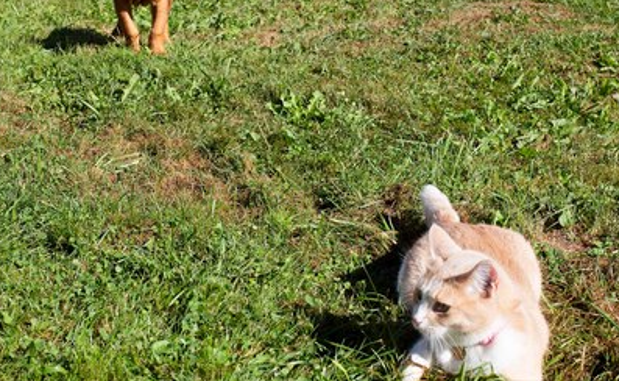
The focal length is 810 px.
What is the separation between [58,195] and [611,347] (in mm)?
3132

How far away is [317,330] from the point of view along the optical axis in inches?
152

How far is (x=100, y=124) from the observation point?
6.00 meters

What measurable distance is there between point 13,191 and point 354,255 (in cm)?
204

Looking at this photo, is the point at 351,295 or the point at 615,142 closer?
the point at 351,295

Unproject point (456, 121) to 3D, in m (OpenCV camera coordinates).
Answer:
(1.08, -0.51, 5.97)

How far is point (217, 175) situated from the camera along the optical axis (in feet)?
17.4

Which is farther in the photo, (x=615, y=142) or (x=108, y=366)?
(x=615, y=142)

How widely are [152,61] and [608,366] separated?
4859mm

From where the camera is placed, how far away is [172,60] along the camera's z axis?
727 cm

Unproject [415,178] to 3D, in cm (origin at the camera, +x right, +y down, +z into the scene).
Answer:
(66, -7, 504)

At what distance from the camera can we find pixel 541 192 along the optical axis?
16.2ft

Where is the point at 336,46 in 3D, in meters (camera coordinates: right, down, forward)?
(0.26, -1.41, 7.97)

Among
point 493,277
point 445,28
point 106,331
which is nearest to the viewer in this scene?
point 493,277

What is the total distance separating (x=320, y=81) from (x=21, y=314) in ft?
12.1

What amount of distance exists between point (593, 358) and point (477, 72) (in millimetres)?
3763

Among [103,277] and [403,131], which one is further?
[403,131]

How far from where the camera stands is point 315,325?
12.7 ft

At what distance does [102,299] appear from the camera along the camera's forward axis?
3.90 metres

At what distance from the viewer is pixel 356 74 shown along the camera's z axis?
697 cm

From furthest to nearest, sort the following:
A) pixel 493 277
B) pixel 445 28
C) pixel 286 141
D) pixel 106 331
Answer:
1. pixel 445 28
2. pixel 286 141
3. pixel 106 331
4. pixel 493 277

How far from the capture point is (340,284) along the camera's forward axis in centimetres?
423

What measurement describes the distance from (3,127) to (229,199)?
1.94 metres
